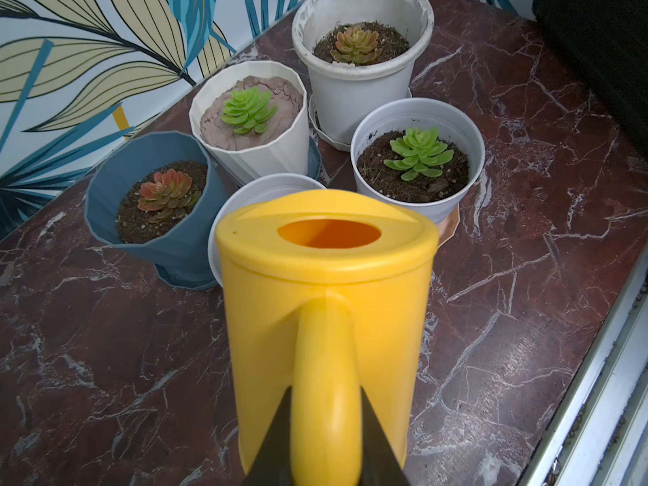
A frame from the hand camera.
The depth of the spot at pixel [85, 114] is 44.9 centimetres.
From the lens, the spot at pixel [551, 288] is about 33.0 centimetres away.
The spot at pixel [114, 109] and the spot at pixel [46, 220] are 20.5 centimetres apart.
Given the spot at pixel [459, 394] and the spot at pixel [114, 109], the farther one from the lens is the spot at pixel [114, 109].
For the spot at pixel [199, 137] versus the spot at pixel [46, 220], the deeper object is the spot at pixel [46, 220].
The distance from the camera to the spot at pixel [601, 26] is 39.1 centimetres.
